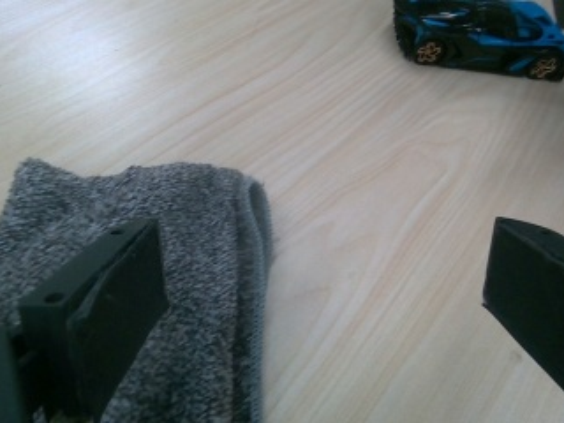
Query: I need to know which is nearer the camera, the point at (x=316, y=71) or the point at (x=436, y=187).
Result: the point at (x=436, y=187)
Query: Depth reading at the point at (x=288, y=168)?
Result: 22.6 cm
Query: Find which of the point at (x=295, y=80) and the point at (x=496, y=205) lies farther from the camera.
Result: the point at (x=295, y=80)
